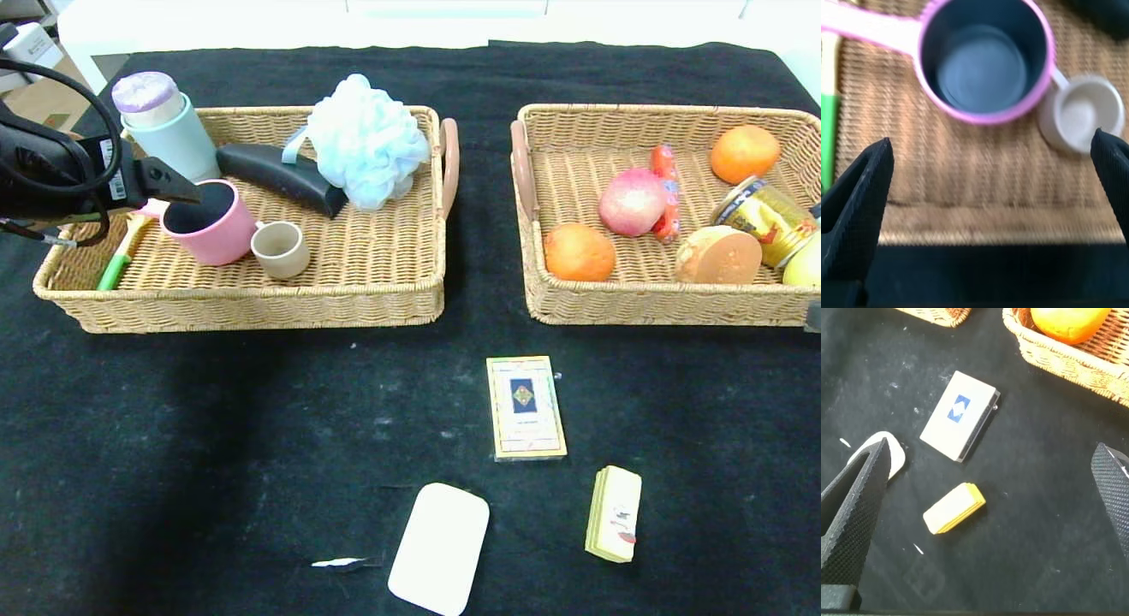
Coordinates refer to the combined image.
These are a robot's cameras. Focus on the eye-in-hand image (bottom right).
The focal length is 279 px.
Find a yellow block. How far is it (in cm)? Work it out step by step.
Position in the image: (953, 508)
Edges: (927, 527), (978, 489)
Size in pixels = √((978 - 927)² + (527 - 489)²) = 64 px
Actual size ≈ 7.2 cm
Distance from the camera = focal length × actual size / size in pixels = 279 × 7.2 / 64 = 31.4 cm
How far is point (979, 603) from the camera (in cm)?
31.1
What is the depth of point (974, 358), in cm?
36.1
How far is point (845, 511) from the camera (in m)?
0.086
